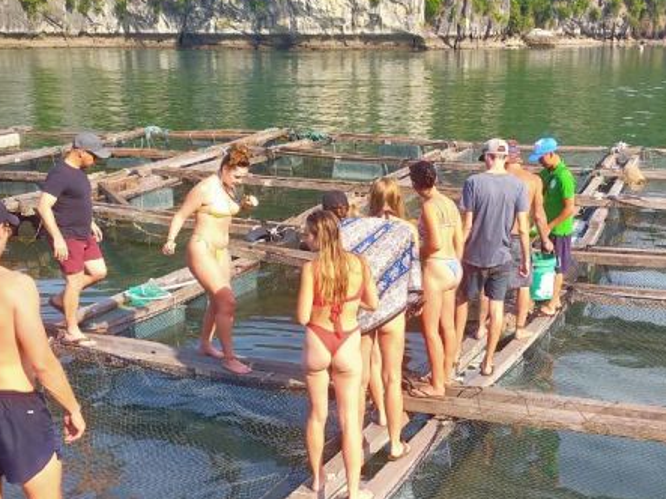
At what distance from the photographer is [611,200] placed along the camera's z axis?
14143 mm

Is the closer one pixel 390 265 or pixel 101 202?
pixel 390 265

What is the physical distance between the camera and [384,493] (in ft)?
17.6

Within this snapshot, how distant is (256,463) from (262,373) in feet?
3.33

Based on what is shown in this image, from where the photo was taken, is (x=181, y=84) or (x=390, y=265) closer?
(x=390, y=265)

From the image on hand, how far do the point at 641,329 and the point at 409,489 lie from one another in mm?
5428

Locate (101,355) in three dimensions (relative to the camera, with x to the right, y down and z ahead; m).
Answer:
(-2.31, 1.07, 7.96)

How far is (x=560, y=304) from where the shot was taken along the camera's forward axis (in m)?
9.43

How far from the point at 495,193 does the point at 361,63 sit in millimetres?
62294

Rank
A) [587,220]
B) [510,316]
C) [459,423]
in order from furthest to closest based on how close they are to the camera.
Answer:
[587,220] > [510,316] > [459,423]

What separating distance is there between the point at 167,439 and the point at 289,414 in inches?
43.4

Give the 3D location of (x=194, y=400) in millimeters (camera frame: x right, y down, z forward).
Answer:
(-1321, 1453, 7554)

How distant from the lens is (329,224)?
470cm

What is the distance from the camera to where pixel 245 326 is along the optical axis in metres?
10.4

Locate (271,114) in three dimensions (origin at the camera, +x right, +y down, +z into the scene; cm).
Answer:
(-250, -549, 3326)

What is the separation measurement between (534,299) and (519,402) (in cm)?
290

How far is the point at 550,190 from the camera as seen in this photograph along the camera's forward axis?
8.64 m

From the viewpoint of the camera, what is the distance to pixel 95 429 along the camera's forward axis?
23.6 feet

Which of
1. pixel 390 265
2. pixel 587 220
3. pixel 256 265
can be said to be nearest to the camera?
pixel 390 265

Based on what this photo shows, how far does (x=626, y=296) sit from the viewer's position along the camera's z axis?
971 centimetres

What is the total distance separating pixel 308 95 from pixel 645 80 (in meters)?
23.0

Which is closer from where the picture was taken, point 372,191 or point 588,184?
point 372,191

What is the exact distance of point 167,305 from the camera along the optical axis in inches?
378
